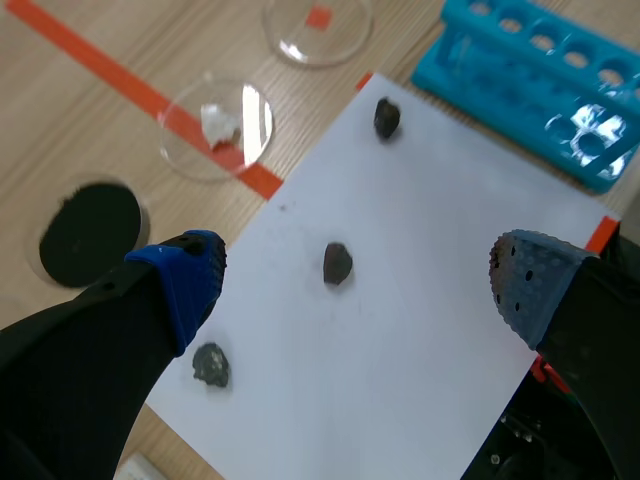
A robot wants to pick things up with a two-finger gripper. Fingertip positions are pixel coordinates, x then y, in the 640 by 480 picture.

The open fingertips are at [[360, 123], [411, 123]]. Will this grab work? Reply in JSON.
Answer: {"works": true}

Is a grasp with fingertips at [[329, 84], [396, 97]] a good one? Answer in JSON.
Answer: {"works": false, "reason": "misses"}

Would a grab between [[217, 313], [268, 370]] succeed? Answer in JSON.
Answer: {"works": false, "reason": "misses"}

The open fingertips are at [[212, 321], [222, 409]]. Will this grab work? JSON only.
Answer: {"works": true}

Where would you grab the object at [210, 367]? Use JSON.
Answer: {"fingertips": [[184, 366], [245, 362]]}

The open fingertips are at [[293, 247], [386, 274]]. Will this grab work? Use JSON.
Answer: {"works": true}

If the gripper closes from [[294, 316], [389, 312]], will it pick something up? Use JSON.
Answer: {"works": false, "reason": "misses"}

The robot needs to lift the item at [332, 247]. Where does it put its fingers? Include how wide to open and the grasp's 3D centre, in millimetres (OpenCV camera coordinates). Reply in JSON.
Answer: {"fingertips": [[309, 259], [367, 270]], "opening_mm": 40, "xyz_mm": [10, 12, 270]}

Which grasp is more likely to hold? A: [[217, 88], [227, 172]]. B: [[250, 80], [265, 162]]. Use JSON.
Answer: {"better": "A", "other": "misses"}

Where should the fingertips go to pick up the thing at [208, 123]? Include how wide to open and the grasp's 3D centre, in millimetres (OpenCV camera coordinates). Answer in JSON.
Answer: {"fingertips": [[192, 134], [250, 122]], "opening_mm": 46, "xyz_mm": [-79, -92, 305]}

